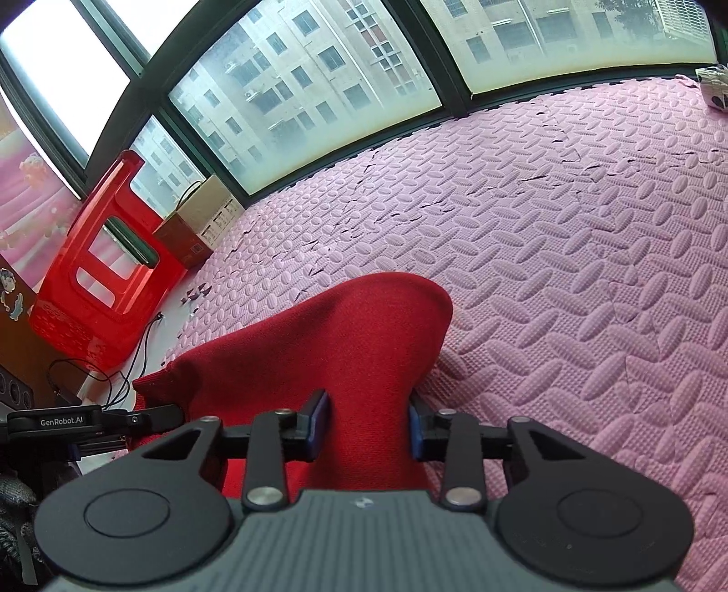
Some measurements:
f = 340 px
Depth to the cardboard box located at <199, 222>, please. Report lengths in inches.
roughly 27.8 inches

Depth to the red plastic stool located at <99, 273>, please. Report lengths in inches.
roughly 34.0 inches

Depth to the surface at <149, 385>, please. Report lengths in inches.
roughly 8.8 inches

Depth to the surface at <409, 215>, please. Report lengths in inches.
roughly 14.0 inches

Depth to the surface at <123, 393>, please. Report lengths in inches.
roughly 20.5 inches

